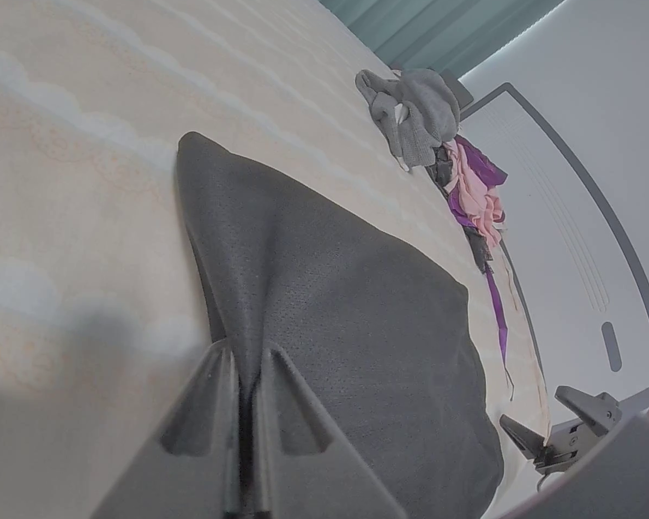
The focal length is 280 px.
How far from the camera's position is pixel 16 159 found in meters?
0.06

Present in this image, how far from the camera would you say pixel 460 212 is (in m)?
0.60

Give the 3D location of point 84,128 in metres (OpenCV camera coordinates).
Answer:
(-0.095, -0.051, 0.078)

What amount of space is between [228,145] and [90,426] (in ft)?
0.47

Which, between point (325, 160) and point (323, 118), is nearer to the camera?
point (325, 160)

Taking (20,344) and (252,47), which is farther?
(252,47)

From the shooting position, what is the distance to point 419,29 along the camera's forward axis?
1235 mm

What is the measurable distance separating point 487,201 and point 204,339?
2.197ft

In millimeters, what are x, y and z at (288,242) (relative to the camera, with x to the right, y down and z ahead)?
(-17, -8, 136)

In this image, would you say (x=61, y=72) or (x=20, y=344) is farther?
(x=61, y=72)

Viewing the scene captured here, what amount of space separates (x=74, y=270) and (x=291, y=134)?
0.573 feet

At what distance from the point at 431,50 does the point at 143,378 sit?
1.90m

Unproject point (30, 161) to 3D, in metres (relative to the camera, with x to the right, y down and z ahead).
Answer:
(-0.100, -0.030, 0.059)

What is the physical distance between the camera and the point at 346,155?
26.3 centimetres

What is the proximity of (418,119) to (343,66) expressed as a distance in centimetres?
17.7

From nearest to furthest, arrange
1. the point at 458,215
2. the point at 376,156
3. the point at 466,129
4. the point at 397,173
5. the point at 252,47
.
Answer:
1. the point at 252,47
2. the point at 376,156
3. the point at 397,173
4. the point at 458,215
5. the point at 466,129

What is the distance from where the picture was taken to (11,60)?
51mm

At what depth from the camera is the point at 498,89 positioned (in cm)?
125.2

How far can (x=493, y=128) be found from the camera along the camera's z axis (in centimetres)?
122.1

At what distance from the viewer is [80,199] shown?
7.3cm

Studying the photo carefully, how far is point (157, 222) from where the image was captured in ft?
0.32

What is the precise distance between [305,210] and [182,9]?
20.1cm

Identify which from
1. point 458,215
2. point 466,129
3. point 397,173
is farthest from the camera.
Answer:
point 466,129
